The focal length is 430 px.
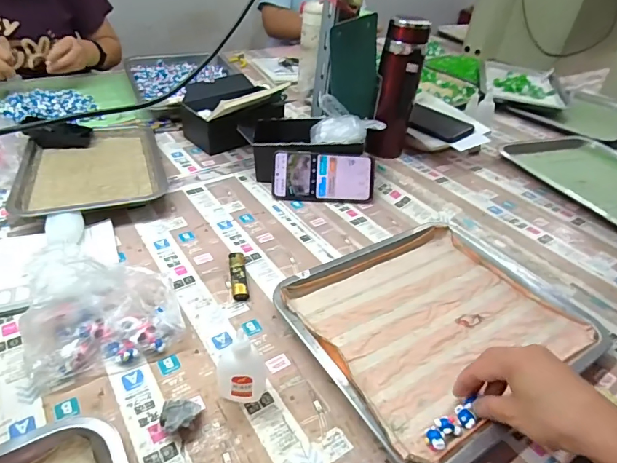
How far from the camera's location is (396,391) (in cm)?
42.6

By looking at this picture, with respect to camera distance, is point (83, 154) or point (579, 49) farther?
point (579, 49)

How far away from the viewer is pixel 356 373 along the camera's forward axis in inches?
17.18

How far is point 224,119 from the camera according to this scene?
2.396 ft

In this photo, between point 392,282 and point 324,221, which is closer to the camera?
point 392,282

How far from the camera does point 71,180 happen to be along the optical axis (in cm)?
65.5

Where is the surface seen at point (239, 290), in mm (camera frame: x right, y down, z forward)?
(-83, 70, 503)

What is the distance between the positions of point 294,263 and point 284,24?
42.10 inches

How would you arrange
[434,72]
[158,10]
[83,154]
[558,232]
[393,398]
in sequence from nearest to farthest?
[393,398] < [558,232] < [83,154] < [434,72] < [158,10]

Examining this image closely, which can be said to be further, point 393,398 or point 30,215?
point 30,215

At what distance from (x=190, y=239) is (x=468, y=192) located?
44.7cm

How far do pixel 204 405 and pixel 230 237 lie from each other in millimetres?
252

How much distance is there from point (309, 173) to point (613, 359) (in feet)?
1.490

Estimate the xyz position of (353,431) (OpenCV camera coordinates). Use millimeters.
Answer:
(40, 182, 390)

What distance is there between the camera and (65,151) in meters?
0.737

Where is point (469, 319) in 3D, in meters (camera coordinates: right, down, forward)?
(0.192, 0.105, 0.516)

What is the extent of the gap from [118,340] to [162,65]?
0.822m

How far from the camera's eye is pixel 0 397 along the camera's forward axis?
382 mm

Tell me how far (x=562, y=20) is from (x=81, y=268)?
1308 mm

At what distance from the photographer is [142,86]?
3.120ft

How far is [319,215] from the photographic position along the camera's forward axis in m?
0.656

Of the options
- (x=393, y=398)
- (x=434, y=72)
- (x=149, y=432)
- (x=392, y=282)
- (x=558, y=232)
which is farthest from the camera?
(x=434, y=72)

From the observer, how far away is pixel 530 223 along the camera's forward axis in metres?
0.651
